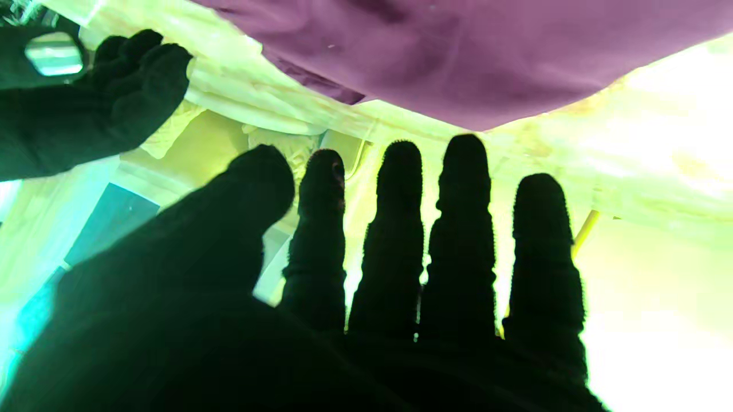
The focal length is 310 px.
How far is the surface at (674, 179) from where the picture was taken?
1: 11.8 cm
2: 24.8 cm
2: 24.8 cm
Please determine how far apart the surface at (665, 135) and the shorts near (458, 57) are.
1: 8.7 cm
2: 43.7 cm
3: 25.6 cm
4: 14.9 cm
4: 14.9 cm
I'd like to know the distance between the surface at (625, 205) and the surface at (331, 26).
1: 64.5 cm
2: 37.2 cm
2: 37.2 cm
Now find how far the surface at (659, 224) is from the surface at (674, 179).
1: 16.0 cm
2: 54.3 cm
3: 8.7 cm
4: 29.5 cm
1: 16.0 cm
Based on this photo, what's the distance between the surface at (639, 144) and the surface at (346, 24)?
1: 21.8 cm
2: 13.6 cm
1: 21.8 cm
